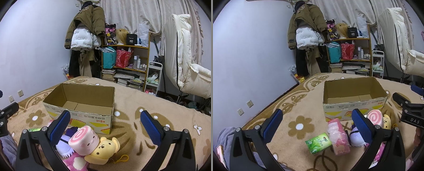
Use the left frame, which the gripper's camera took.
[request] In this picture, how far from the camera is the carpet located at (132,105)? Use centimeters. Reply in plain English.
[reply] The carpet located at (132,105) sits 39.5 cm from the camera.
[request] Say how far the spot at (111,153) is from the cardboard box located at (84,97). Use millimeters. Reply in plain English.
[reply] The distance from the spot at (111,153) to the cardboard box located at (84,97) is 261 mm.
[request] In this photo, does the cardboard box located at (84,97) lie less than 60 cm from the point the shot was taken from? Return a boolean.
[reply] true
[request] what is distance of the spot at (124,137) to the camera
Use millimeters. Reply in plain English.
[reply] The spot at (124,137) sits 239 mm from the camera.
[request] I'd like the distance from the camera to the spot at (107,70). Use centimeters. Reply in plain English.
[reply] In this image, the depth of the spot at (107,70) is roughly 124.6 cm.
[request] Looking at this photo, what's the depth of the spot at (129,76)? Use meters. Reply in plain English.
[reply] The spot at (129,76) appears at a camera distance of 1.185 m.
